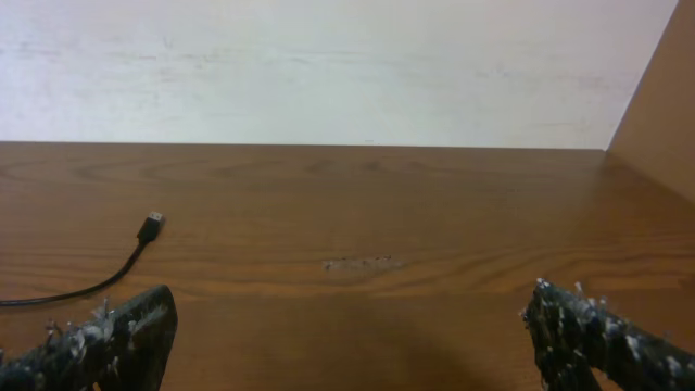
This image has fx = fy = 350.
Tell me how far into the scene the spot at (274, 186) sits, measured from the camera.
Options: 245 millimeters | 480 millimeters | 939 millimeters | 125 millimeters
480 millimeters
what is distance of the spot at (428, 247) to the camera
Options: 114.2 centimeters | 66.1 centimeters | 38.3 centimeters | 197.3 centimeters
38.3 centimeters
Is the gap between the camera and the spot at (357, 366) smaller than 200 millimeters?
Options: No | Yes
No
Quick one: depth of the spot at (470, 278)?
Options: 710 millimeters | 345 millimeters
345 millimeters
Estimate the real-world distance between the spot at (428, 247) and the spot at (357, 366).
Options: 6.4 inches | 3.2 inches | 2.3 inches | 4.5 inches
6.4 inches
